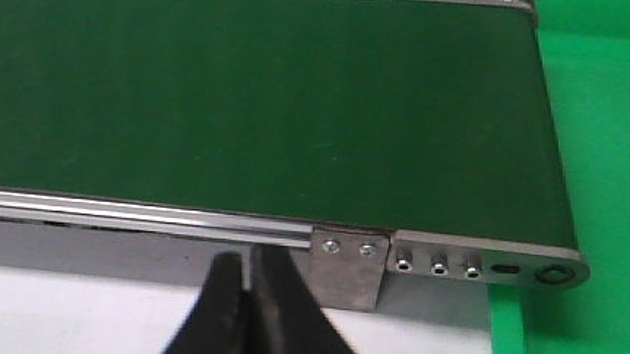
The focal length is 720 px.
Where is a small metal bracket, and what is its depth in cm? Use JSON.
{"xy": [345, 258], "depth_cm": 31.4}
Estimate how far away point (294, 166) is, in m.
0.32
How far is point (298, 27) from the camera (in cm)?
38.1
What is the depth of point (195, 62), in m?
0.36
